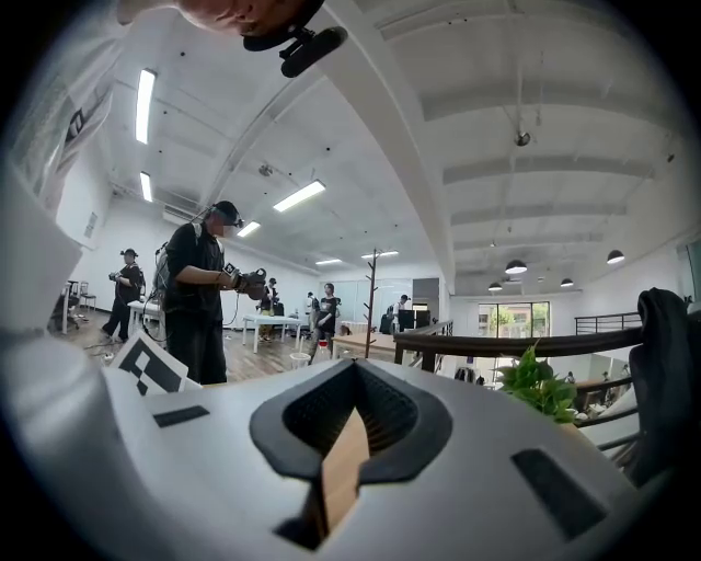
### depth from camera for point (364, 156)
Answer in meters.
Approximately 2.54 metres.

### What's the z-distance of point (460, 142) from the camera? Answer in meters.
Approximately 1.96 metres.

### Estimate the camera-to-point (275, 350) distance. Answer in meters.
Approximately 3.79 metres.

